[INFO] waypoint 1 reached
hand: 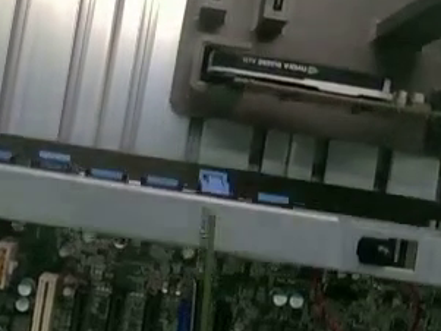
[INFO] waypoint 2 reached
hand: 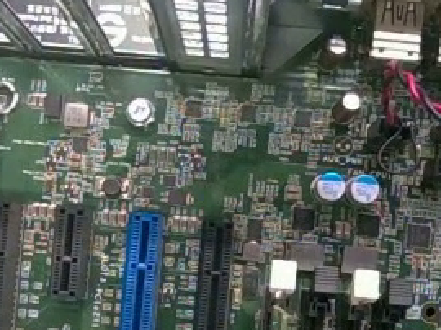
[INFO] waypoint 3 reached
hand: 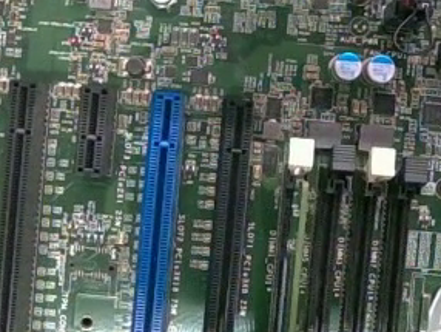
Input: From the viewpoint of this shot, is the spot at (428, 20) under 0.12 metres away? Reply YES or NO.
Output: NO
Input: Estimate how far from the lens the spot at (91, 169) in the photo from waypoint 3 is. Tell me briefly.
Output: Estimated at 0.176 metres.
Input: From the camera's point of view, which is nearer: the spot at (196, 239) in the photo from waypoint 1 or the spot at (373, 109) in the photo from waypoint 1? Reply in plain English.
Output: The spot at (196, 239) in the photo from waypoint 1, I think.
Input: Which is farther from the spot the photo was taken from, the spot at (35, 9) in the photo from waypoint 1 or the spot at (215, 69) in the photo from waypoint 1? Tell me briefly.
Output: the spot at (35, 9) in the photo from waypoint 1
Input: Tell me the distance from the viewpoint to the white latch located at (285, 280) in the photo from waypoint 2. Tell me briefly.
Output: Close to 0.164 metres.
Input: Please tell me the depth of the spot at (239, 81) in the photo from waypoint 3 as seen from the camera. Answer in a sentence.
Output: I'd estimate 0.181 metres.
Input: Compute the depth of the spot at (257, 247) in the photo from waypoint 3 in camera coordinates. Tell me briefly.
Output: Approximately 0.183 metres.
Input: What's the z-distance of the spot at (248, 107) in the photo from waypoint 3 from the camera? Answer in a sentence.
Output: I'd say 0.176 metres.
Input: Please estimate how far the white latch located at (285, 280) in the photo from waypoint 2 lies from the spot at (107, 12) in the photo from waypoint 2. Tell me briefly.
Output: ~0.079 metres
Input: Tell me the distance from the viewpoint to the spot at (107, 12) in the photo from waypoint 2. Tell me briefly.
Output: Somewhere near 0.159 metres.
